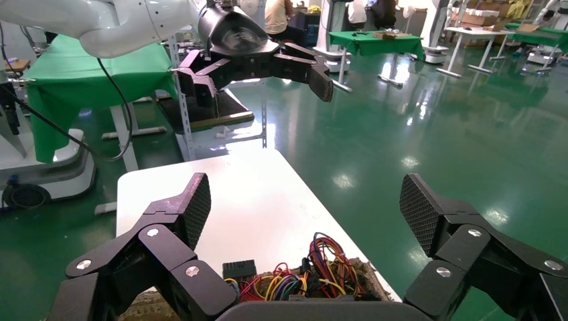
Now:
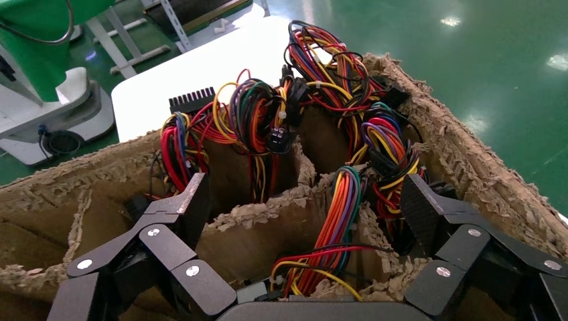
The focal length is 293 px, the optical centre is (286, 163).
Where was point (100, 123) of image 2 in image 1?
[75, 185]
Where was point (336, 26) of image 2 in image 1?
[317, 151]
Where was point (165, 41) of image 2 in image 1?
[163, 123]
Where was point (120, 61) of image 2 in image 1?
[124, 141]
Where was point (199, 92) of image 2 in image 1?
[245, 262]
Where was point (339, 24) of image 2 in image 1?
[320, 150]
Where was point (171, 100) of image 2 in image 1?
[225, 265]
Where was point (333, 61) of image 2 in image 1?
[336, 261]
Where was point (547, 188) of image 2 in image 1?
out of view
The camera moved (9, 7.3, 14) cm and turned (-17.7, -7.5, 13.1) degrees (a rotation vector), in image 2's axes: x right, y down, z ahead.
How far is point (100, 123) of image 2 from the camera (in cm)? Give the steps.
In image 1: (75, 185)
Lens distortion: small
Corrected for the turn = (75, 185) rotated by (17.7, 7.5, -13.1) degrees = (128, 136)
Parallax in x = 128 − 100 = 28 px
Pixels from centre = 128 − 286 = -158 px
Depth = (focal length × move right − pixels from centre × move ahead) / parallax = (293 × 9 − (-158) × 14) / 28 = (2637 − (-2212)) / 28 = 4849 / 28 = 173.2 cm
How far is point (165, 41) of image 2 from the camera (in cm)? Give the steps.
In image 1: (163, 123)
Lens distortion: small
Corrected for the turn = (163, 123) rotated by (17.7, 7.5, -13.1) degrees = (182, 56)
Parallax in x = 182 − 165 = 17 px
Pixels from centre = 182 − 286 = -104 px
Depth = (focal length × move right − pixels from centre × move ahead) / parallax = (293 × 9 − (-104) × 14) / 17 = (2637 − (-1456)) / 17 = 4093 / 17 = 240.8 cm
